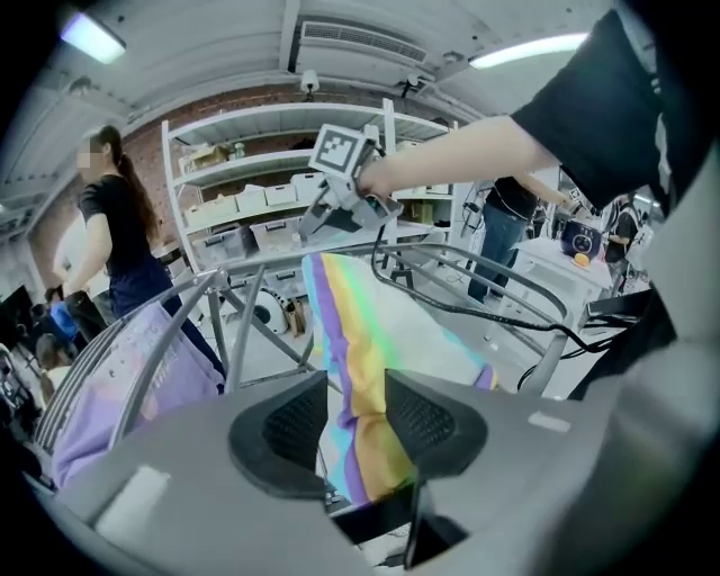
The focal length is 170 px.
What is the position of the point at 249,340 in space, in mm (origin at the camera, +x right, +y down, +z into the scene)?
(-979, 482, 1332)

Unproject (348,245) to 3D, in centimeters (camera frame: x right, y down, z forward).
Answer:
(-10.1, -41.3, 167.0)

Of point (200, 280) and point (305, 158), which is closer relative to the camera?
point (200, 280)

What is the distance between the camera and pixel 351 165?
198 millimetres

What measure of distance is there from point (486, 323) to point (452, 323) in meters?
0.338

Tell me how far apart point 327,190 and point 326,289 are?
0.506ft

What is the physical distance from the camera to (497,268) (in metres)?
0.372

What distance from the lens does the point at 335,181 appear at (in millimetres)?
217

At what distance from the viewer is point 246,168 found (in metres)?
1.148

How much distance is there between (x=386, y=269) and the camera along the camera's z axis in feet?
4.501

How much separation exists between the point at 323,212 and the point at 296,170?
1.942 meters

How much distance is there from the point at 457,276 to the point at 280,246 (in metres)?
2.182

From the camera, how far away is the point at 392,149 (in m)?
1.359

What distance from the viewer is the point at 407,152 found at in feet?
0.655

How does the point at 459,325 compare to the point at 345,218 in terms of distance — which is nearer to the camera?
the point at 345,218

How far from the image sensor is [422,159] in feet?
0.637

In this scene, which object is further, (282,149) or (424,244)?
(282,149)

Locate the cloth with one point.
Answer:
(360, 339)
